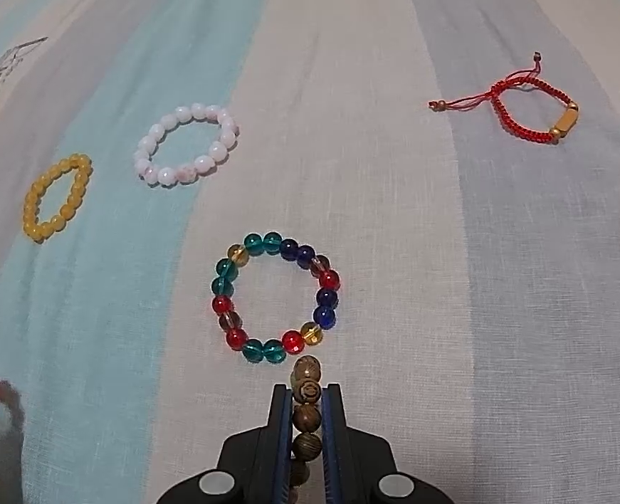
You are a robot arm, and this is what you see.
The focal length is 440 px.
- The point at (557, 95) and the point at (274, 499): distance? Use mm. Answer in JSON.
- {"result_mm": 304}
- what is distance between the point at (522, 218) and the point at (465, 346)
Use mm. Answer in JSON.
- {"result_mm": 81}
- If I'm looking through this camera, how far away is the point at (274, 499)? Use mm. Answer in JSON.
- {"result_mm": 71}
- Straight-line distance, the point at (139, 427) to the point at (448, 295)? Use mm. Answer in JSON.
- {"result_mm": 162}
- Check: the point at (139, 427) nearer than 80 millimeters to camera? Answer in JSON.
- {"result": false}
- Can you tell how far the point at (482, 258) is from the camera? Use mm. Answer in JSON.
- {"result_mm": 209}
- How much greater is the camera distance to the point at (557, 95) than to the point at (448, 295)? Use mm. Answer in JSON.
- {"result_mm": 58}
